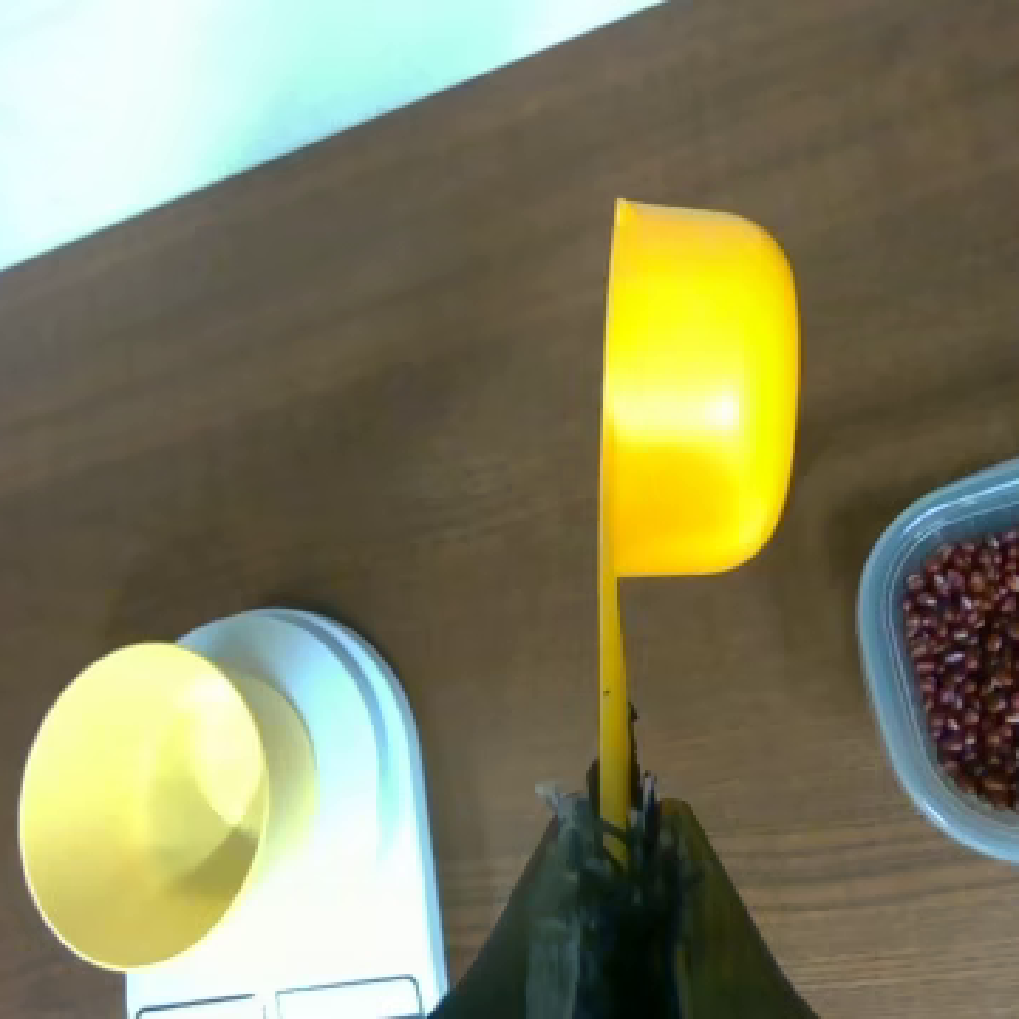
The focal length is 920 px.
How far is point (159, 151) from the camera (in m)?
0.49
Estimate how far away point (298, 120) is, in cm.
49.1
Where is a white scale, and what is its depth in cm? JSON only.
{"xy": [329, 949], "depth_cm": 37.5}
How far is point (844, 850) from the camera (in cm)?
34.4
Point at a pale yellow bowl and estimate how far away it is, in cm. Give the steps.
Pixel: (168, 791)
Endpoints: (57, 700), (246, 896)
Apparent size = √((246 - 57)² + (896 - 700)²) = 272 px
Real size ≈ 10.9 cm
Depth = focal length · real size / apparent size = 920 · 10.9 / 272 = 36.9 cm
